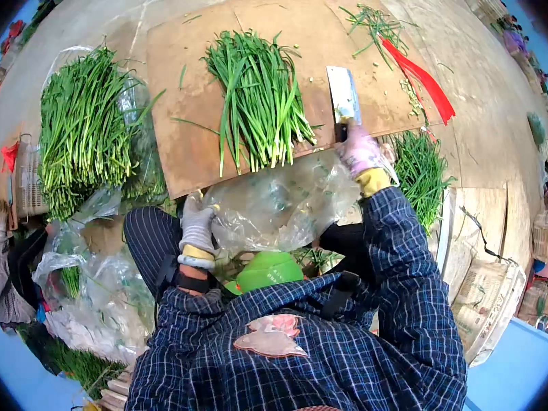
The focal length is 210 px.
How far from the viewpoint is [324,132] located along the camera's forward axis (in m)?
0.459

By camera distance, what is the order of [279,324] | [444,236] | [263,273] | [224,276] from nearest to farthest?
[279,324] → [263,273] → [224,276] → [444,236]

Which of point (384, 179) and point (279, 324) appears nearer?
point (279, 324)

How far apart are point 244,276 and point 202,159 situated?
1.131ft

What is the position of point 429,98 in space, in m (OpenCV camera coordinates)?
(0.508, -0.352, 0.478)

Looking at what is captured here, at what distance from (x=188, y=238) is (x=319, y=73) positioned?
1.601 feet

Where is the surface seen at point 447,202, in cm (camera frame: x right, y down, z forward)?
(98.6, -2.3, 89.2)

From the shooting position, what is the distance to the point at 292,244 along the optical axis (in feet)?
1.692

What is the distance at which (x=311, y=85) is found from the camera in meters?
0.454

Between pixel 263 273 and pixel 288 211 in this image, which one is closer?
pixel 263 273

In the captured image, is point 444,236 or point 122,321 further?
point 444,236

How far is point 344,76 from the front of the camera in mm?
456

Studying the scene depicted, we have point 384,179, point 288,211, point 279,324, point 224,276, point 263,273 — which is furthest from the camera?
point 224,276

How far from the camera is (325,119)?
18.08 inches

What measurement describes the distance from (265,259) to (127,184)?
48.6 centimetres

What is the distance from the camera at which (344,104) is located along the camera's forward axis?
454 millimetres

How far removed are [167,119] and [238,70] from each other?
21.1 centimetres

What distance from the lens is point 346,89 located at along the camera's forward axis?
1.495ft

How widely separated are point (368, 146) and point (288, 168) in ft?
1.178

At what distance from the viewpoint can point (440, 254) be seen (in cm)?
90.2

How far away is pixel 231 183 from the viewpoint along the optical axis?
2.038ft

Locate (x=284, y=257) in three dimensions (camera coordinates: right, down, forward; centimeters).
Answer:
(3.2, 15.2, 60.3)

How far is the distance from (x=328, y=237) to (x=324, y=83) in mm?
452
